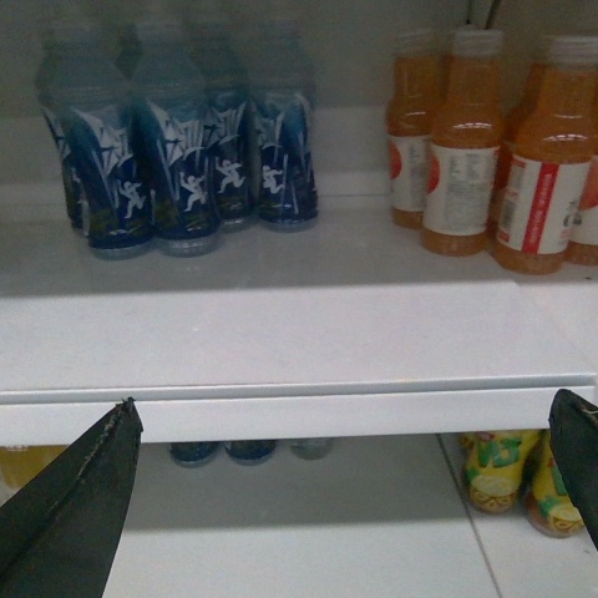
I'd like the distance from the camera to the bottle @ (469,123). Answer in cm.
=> Looking through the camera, the bottle @ (469,123) is about 43.1 cm away.
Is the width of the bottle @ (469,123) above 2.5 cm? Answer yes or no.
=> yes
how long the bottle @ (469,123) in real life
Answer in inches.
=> The physical length of the bottle @ (469,123) comes to roughly 7.6 in.
